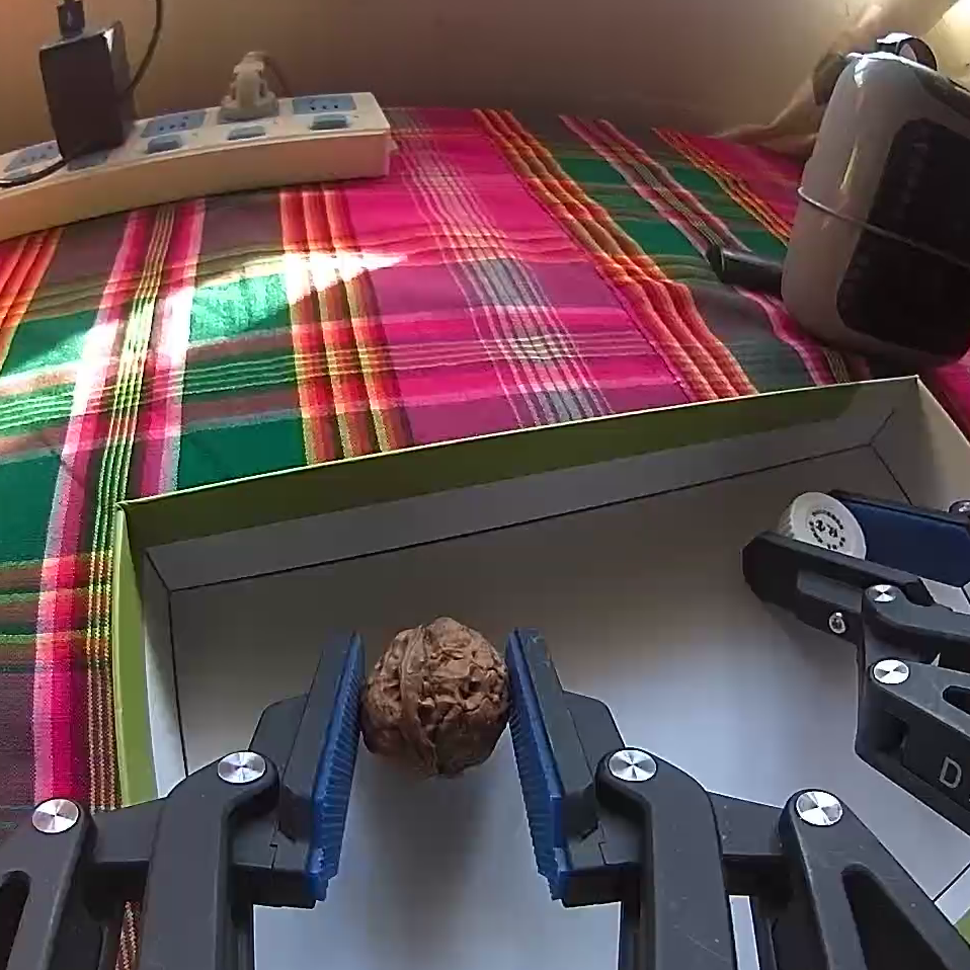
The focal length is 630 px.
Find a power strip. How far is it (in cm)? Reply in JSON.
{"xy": [332, 136], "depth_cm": 26.0}
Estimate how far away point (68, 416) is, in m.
0.174
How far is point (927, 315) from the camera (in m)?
0.198
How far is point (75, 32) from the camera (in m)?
0.207
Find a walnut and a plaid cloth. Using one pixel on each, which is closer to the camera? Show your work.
Walnut: at (439, 689), depth ~ 10.7 cm
Plaid cloth: at (523, 273), depth ~ 23.3 cm
Comparison: 10.7 < 23.3
Answer: walnut
